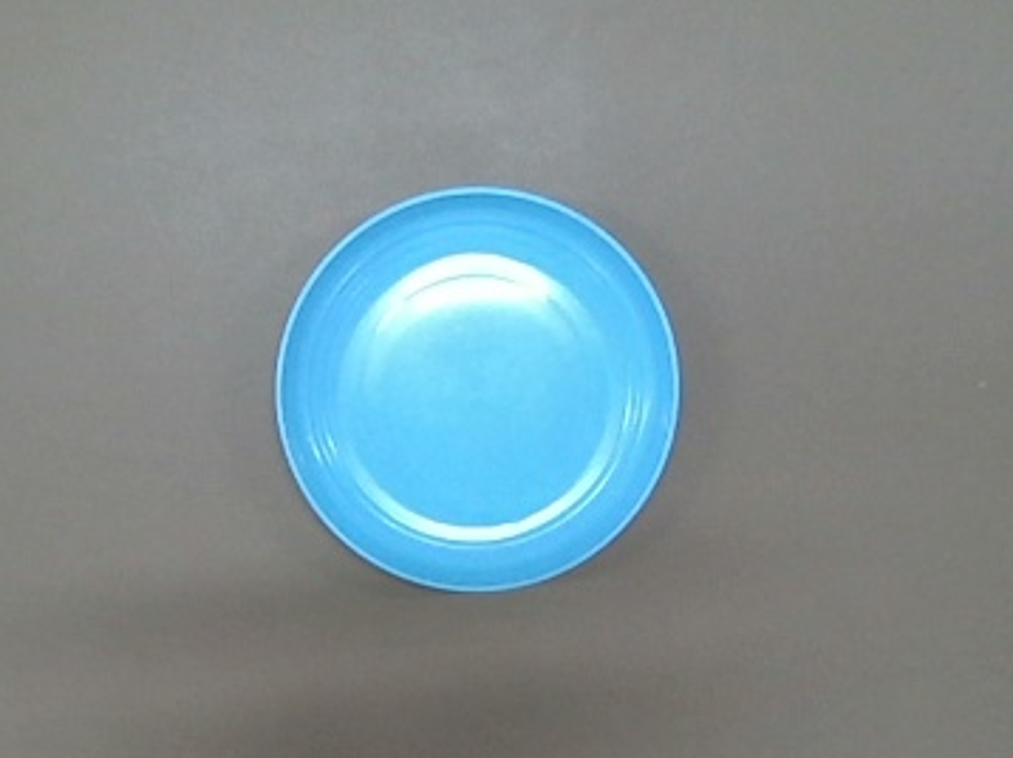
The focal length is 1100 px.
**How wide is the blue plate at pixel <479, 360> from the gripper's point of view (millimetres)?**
196 mm

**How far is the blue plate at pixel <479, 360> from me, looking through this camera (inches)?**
21.8 in

